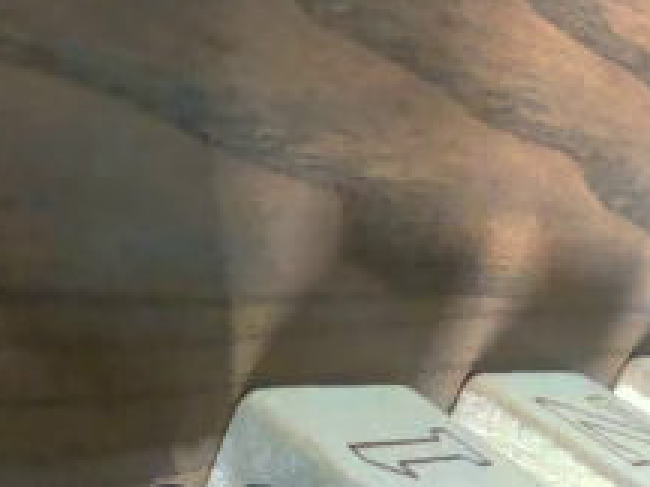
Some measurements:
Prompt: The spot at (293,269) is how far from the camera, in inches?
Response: approx. 4 inches

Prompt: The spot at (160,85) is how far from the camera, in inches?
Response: approx. 3 inches

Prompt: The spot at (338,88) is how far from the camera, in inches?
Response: approx. 4 inches

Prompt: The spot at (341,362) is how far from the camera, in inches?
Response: approx. 5 inches

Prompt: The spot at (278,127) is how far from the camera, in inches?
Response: approx. 4 inches

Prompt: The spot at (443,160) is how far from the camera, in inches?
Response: approx. 5 inches

